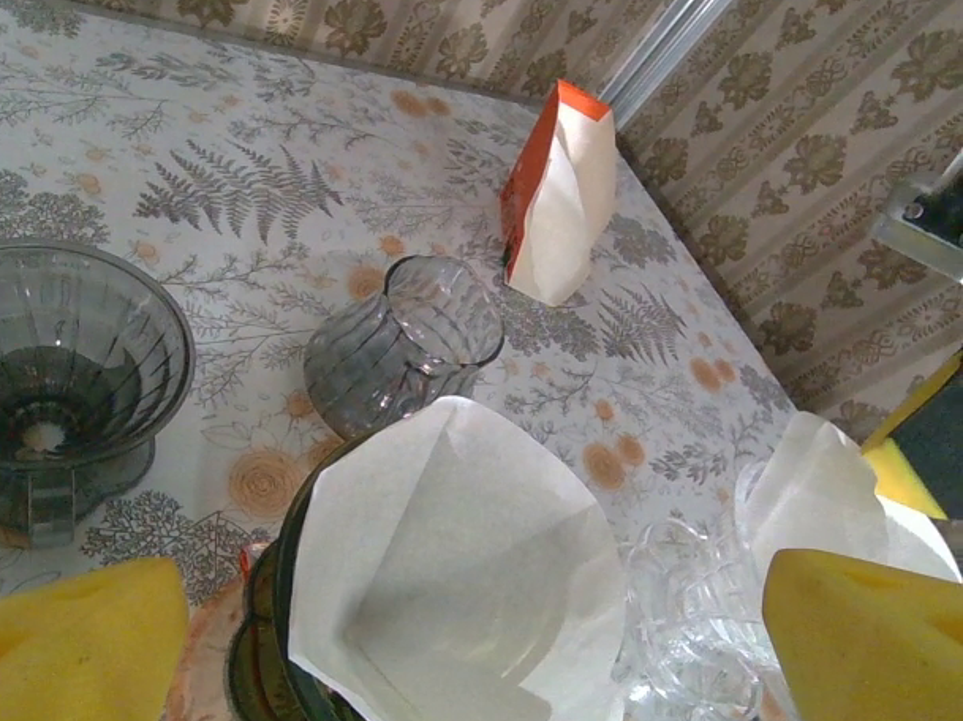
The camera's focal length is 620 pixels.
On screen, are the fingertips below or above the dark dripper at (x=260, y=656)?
Above
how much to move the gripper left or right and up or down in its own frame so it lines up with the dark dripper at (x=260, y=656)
Left: 7.0 centimeters, then down: 11.0 centimeters
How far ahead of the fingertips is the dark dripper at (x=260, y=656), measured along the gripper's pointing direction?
7.2 centimeters
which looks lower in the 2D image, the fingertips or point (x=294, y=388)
The fingertips
